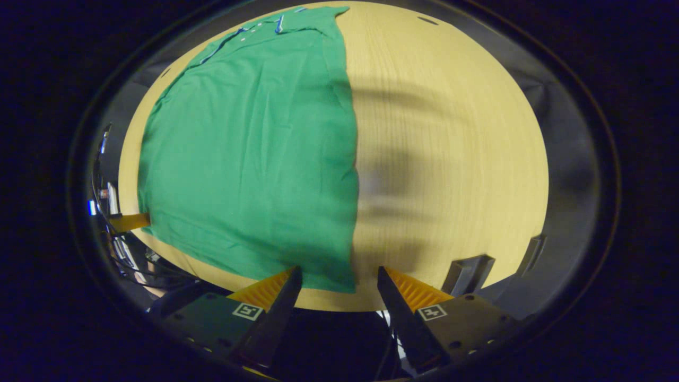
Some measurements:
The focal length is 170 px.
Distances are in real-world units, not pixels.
spatial distance the spot at 375,107 to the spot at 265,106: 4 inches
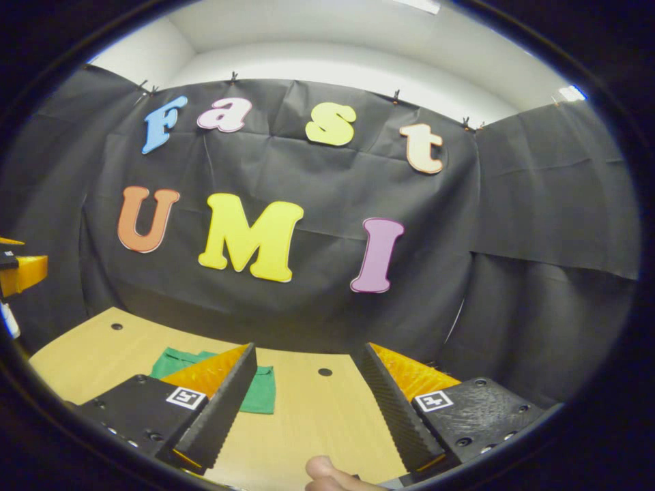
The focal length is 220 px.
spatial distance the spot at 344,397 to the spot at 283,101: 50 inches
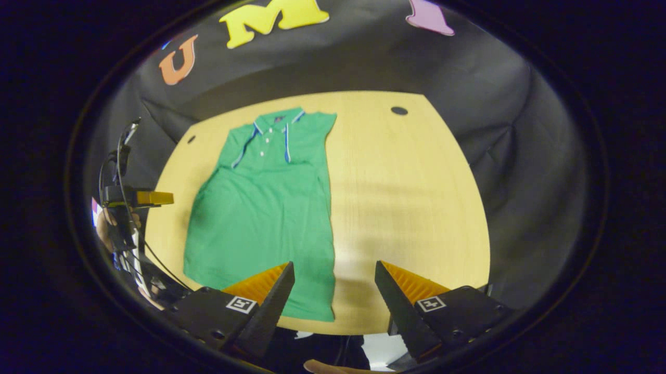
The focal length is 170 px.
spatial distance the spot at 400,154 to the spot at 388,117: 6 inches
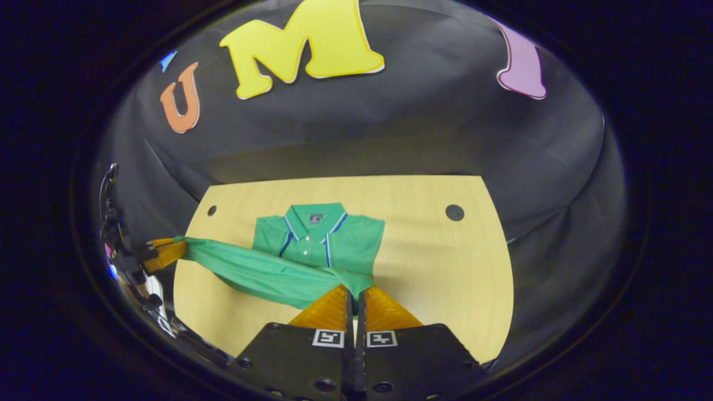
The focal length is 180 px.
spatial distance the spot at 417,106 to the spot at 294,238: 18 inches
